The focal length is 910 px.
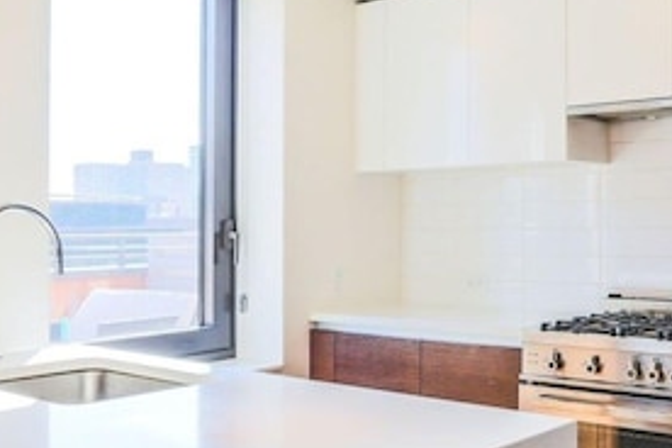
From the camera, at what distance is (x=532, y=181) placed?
367cm

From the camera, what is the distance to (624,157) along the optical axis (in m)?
3.41

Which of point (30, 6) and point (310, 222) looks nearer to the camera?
point (30, 6)

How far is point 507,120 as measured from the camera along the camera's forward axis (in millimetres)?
3376

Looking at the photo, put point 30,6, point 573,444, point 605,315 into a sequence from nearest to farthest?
point 573,444
point 30,6
point 605,315

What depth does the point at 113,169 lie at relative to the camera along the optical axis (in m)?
3.23

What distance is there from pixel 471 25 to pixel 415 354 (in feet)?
4.20

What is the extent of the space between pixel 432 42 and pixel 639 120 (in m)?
0.86

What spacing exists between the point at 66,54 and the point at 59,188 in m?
0.45

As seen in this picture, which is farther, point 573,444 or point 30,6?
point 30,6

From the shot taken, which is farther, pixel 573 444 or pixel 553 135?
pixel 553 135

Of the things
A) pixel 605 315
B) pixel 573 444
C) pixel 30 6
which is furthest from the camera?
pixel 605 315

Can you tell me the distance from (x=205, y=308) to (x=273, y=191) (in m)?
0.53

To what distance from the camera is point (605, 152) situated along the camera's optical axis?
3.42 m

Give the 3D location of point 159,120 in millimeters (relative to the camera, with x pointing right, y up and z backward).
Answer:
(-651, 381, -3413)

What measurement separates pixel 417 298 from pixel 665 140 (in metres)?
1.30

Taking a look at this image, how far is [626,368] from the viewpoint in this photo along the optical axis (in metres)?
2.74

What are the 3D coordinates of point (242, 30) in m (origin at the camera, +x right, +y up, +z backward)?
(-0.37, 0.77, -3.69)

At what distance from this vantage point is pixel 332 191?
3.79 metres

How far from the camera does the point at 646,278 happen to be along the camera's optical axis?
3.33m

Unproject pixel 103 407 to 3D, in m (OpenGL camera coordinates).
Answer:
(-0.45, -0.36, -1.77)

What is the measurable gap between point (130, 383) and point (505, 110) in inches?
69.2

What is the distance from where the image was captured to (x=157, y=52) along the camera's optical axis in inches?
134
